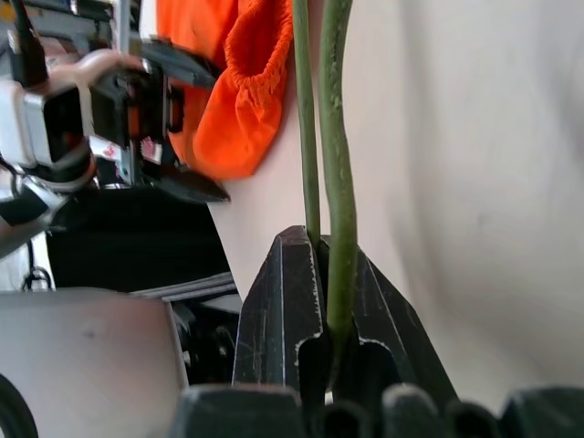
| nearer item, the surface at (153, 116) vs the surface at (307, 307) | the surface at (307, 307) |
| the surface at (46, 85) observed depth | 0.220 meters |
| depth reading for the surface at (460, 123) | 0.110 meters |
| depth of the surface at (465, 177) | 0.109 meters |
| depth reading for the surface at (525, 369) | 0.096 meters |
